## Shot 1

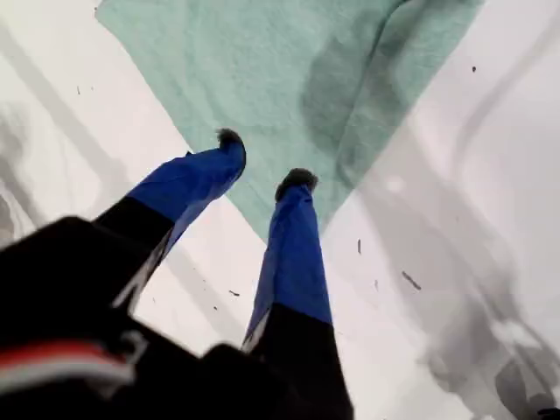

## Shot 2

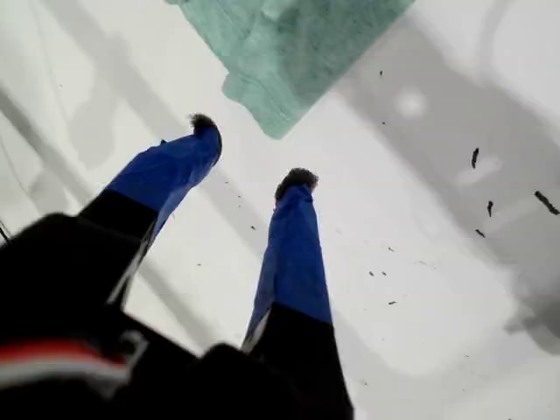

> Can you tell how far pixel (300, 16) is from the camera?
Roughly 22.4 centimeters
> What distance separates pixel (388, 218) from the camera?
Roughly 26.2 centimeters
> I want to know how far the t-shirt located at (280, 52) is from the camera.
Roughly 24.0 centimeters
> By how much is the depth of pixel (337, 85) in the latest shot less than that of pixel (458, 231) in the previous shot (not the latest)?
3.7 centimeters
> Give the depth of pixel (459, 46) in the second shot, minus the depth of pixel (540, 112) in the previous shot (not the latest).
-3.7 centimeters
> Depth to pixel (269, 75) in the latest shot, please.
Roughly 25.3 centimeters
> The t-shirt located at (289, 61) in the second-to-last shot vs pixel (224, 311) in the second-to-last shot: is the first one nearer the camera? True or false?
True
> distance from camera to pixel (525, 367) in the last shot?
Roughly 26.6 centimeters
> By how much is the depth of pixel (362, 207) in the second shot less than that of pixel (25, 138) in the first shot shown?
20.9 centimeters
